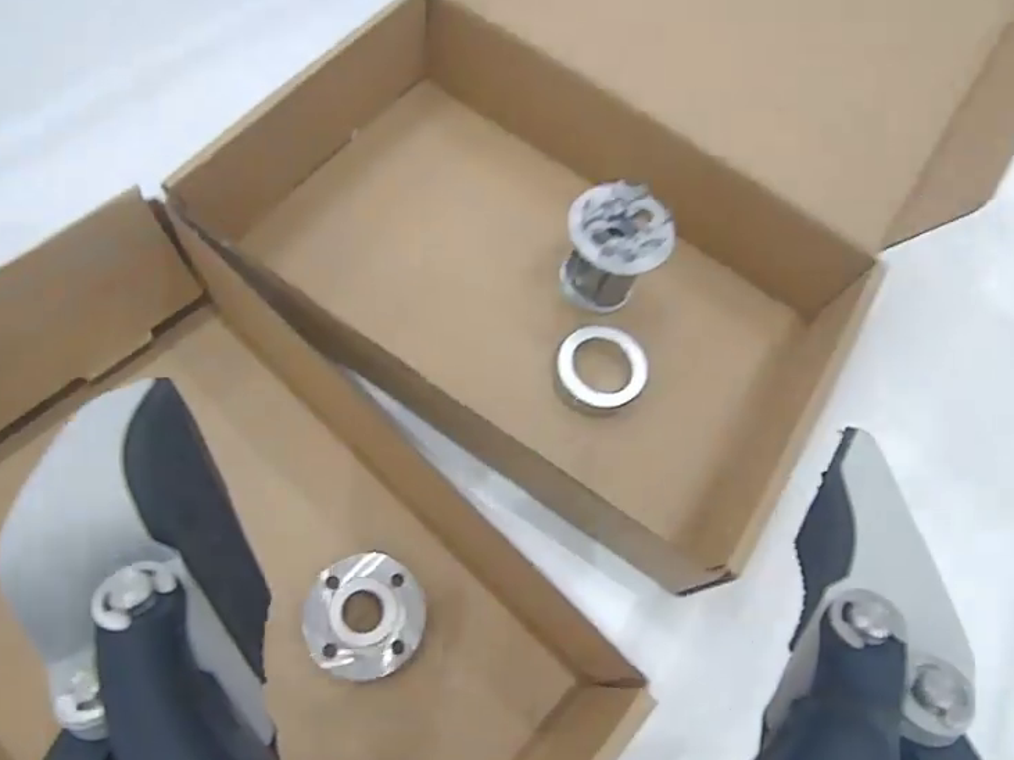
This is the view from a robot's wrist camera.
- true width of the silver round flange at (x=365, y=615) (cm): 5.8
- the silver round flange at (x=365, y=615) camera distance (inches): 12.1
